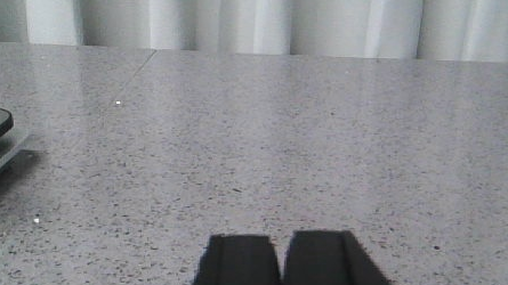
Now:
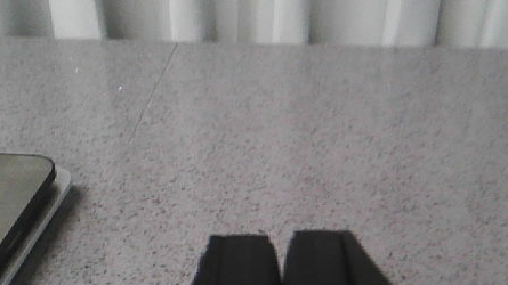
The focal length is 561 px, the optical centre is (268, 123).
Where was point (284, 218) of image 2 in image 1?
[261, 181]
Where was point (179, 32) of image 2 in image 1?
[159, 40]
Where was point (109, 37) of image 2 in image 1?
[85, 44]
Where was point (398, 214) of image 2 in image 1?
[384, 181]
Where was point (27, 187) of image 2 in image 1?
out of view
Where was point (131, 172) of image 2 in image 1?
[97, 143]
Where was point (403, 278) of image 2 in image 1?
[391, 232]
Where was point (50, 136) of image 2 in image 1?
[12, 113]
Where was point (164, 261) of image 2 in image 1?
[126, 213]
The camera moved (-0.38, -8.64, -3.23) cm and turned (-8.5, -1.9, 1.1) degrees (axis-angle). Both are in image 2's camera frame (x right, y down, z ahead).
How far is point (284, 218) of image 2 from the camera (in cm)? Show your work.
Match in image 1: (261, 181)
Lens distortion: small
Without the rotation = (261, 181) rotated by (8.5, 1.9, -1.1) degrees = (280, 97)
Parallax in y = 97 - 218 = -121 px
Pixels from centre = 97 - 123 = -26 px
Depth = (focal length * move down - pixels from centre * move ahead) / parallax = (561 * (-8.64) - (-26) * (-3.23)) / (-121) = (-4847.04 - 83.98) / (-121) = -4931.02 / (-121) = 40.8 cm
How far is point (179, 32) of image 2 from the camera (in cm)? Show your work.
Match in image 1: (159, 40)
Lens distortion: small
Without the rotation = (159, 40) rotated by (8.5, 1.9, -1.1) degrees = (172, -45)
Parallax in y = -45 - 32 = -77 px
Pixels from centre = -45 - 123 = -168 px
Depth = (focal length * move down - pixels from centre * move ahead) / parallax = (561 * (-8.64) - (-168) * (-3.23)) / (-77) = (-4847.04 - 542.64) / (-77) = -5389.68 / (-77) = 70.0 cm
